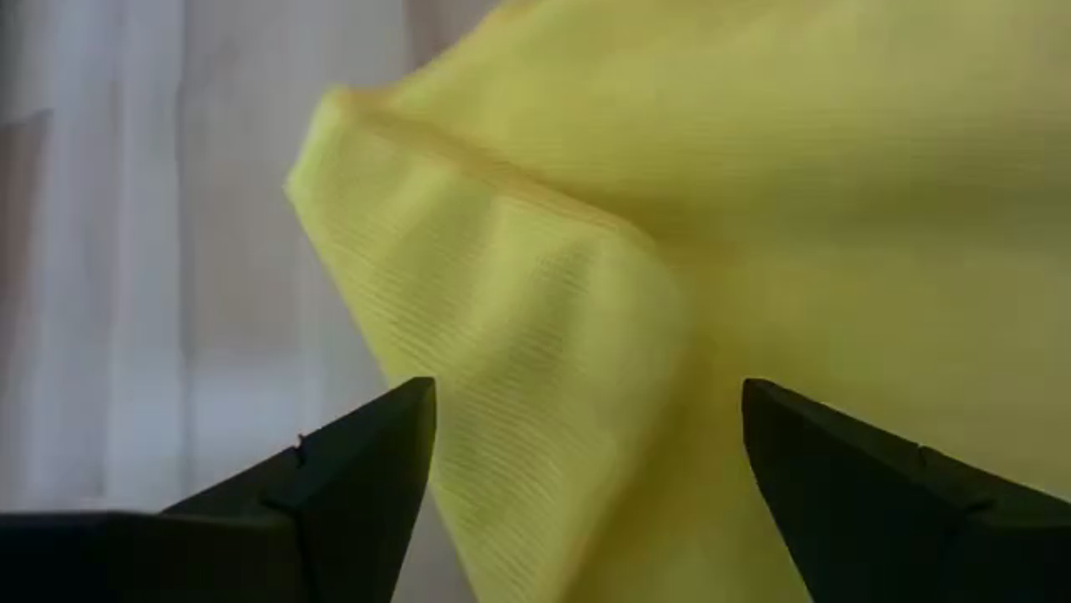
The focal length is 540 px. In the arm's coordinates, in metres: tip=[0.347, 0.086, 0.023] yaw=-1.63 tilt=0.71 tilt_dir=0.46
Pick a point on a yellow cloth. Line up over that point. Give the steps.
Yellow cloth: pixel (681, 195)
Going straight down, the gripper lands at: (602, 403)
Gap right in the picture ≈ 0.019 m
Gap up in the picture ≈ 0.047 m
Picture right, in the arm's axes = (cos(yaw), sin(yaw)) = (cos(-1.63), sin(-1.63)) = (-0.059, -0.998)
Picture up, in the arm's axes = (-sin(yaw), cos(yaw)) = (0.998, -0.059)
Move = gap right * picture right + gap up * picture up = 0.019 * (-0.059, -0.998) + 0.047 * (0.998, -0.059) = (0.046, -0.022) m
New position = tip + move = (0.347, 0.086) + (0.046, -0.022) = (0.393, 0.064) m
Length of the move = sqrt(0.046^2 + (-0.022)^2) = 0.051 m
Already lined up (within 0.02 m)? 0.051 >= 0.02, so no
